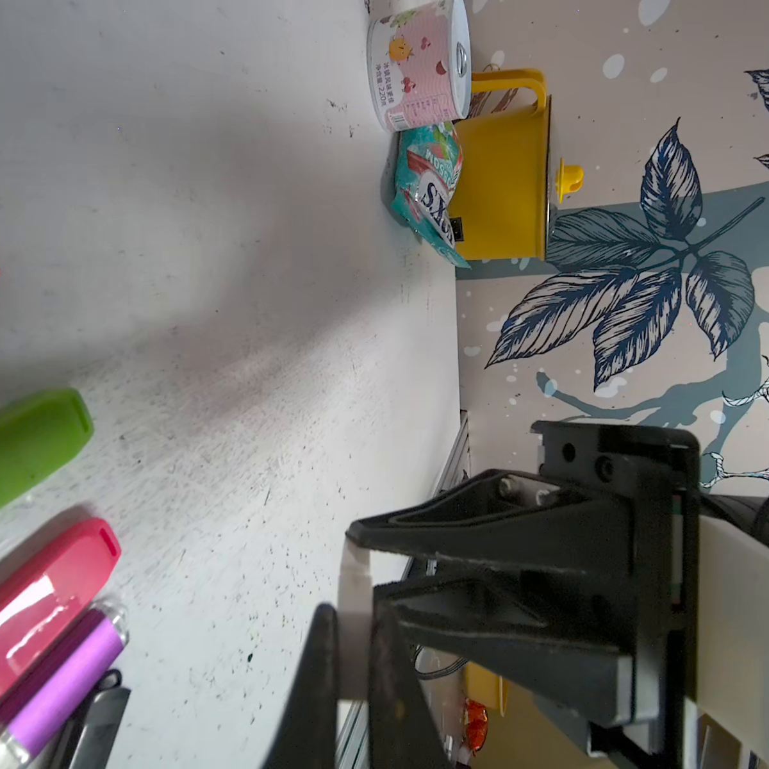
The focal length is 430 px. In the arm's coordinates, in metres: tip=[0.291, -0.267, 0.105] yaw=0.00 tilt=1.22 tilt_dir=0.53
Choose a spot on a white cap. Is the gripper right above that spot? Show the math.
White cap: at (354, 598)
Where the gripper would land: (97, 562)
Gap right in the image ≈ -0.003 m
Gap up in the image ≈ 0.005 m (as if seen from straight overhead; perspective puts the point's pixel below the landing spot)
Image right, in the arm's axes = (cos(yaw), sin(yaw)) = (cos(0.00), sin(0.00)) = (1.000, 0.000)
Image up, in the arm's axes = (-sin(yaw), cos(yaw)) = (0.000, 1.000)
Move = gap right * image right + gap up * image up = -0.003 * (1.000, 0.000) + 0.005 * (0.000, 1.000) = (-0.003, 0.005) m
Target = tip + move = (0.291, -0.267) + (-0.003, 0.005) = (0.288, -0.262) m
Length of the move = sqrt((-0.003)^2 + 0.005^2) = 0.006 m
Lined up (within 0.02 m)? 0.006 < 0.02, so yes
